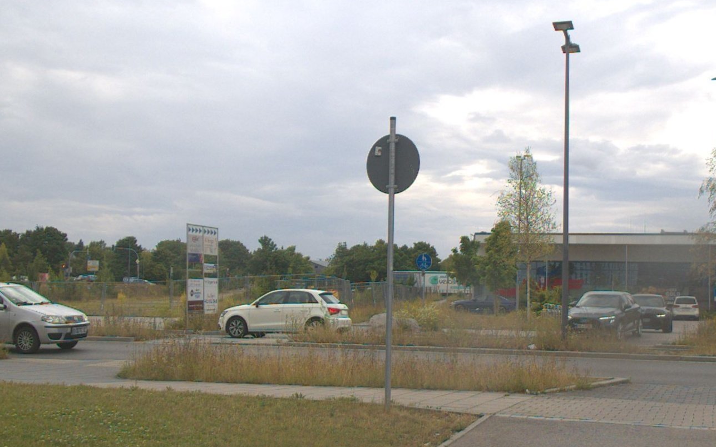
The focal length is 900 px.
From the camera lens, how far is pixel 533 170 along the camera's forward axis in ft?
116

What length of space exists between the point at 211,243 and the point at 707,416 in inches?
940

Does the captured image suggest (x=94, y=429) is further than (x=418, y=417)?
No

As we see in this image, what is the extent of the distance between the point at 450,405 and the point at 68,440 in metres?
4.41

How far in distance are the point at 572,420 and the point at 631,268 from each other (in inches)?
2784

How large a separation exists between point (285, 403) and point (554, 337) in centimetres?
1139

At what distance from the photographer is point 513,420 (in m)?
8.94

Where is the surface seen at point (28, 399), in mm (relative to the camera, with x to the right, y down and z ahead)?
(-3479, 1768, 9514)

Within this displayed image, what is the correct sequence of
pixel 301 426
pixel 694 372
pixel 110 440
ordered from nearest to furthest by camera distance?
pixel 110 440
pixel 301 426
pixel 694 372

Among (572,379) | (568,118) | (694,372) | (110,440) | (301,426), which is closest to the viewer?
(110,440)

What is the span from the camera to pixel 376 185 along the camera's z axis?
9354 millimetres

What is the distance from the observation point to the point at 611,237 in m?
72.7

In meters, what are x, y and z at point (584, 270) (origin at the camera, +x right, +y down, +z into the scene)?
(19.69, 3.89, 77.54)

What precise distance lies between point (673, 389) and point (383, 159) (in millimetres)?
6601

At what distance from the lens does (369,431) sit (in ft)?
27.0

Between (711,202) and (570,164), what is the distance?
578 inches

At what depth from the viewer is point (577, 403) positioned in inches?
428

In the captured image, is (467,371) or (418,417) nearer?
(418,417)

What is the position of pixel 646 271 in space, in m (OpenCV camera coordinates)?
(24.65, 3.86, 76.07)

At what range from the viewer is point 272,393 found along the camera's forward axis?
37.3 feet

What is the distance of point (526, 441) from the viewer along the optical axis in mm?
7856

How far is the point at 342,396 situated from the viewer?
11.0m

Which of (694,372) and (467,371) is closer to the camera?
(467,371)
